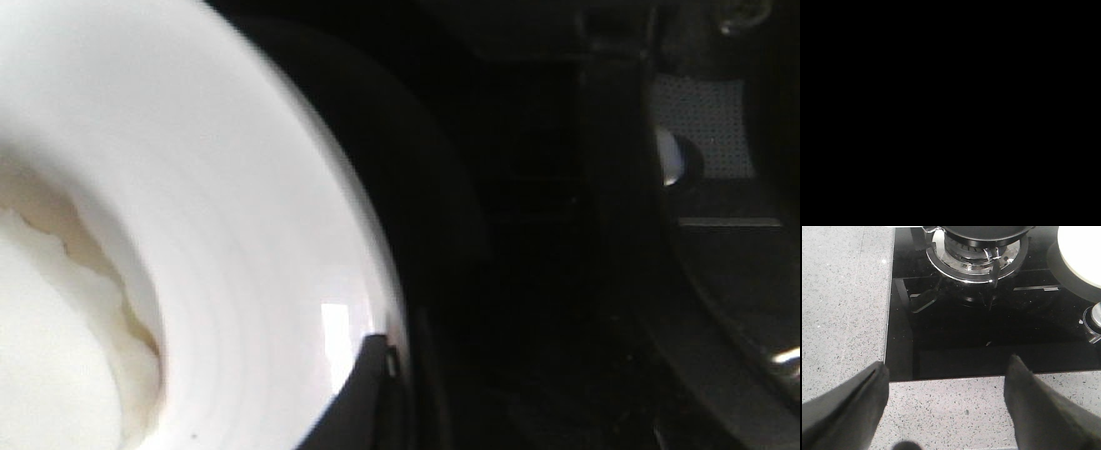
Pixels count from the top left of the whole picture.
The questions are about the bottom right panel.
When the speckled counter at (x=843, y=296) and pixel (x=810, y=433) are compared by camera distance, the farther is the speckled counter at (x=843, y=296).
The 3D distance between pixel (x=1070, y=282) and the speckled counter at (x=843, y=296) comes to 37 cm.
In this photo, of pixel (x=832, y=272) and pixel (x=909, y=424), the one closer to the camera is pixel (x=909, y=424).
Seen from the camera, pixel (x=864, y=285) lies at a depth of 39 cm.
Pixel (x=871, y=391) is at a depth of 9 cm.
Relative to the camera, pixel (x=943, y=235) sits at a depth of 41 cm.
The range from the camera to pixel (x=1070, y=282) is 37 cm.
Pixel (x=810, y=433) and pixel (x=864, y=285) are 36 cm apart.
